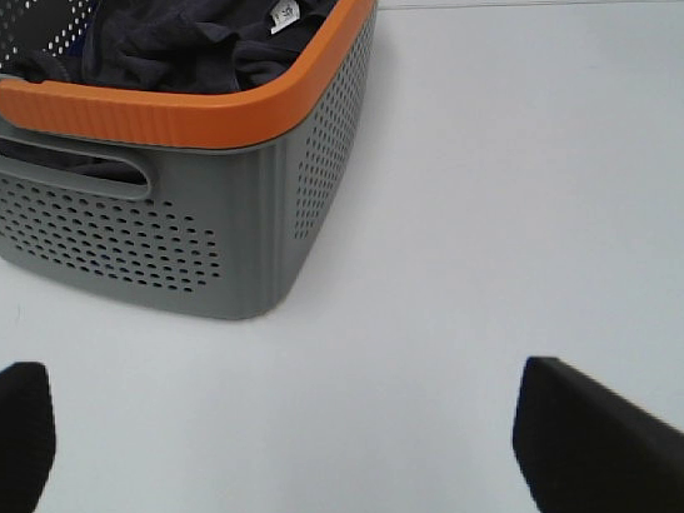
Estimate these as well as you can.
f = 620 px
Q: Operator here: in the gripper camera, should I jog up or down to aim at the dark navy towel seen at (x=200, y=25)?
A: Up.
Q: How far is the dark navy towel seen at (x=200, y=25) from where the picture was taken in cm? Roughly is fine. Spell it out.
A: Forty-nine centimetres.
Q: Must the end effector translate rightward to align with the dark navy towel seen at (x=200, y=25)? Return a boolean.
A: False
